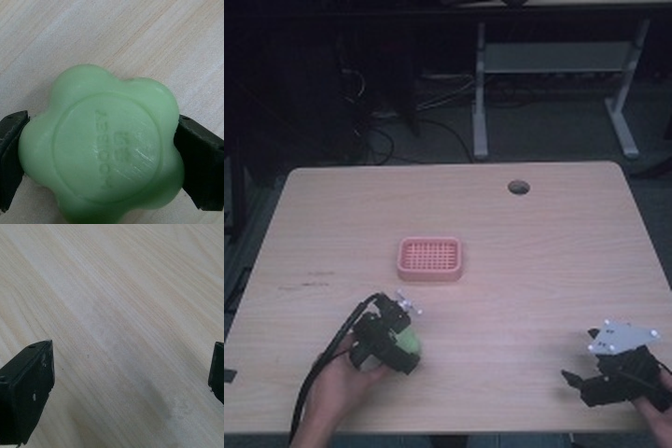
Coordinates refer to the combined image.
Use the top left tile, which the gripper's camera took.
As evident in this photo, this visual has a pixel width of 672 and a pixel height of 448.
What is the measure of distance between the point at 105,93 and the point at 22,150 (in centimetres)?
3.5

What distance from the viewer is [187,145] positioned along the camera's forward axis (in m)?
0.083

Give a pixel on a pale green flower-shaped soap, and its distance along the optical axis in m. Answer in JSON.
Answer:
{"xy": [104, 149], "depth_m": 0.068}

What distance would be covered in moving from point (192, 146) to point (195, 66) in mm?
53

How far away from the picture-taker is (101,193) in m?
0.069

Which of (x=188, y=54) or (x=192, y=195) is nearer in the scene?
(x=192, y=195)

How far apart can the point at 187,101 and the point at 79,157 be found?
72 millimetres

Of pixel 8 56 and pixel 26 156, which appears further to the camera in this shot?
pixel 8 56

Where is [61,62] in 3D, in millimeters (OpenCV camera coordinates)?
(-27, -26, 105)

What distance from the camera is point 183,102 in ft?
0.375

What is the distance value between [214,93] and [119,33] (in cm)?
5.9

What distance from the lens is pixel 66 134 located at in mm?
66

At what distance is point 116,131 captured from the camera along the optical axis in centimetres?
6.9

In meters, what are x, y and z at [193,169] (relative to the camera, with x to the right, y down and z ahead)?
(0.029, 0.021, 0.080)

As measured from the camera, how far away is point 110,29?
0.109m

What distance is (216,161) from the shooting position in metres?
0.071

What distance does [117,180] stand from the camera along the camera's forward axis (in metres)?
0.069
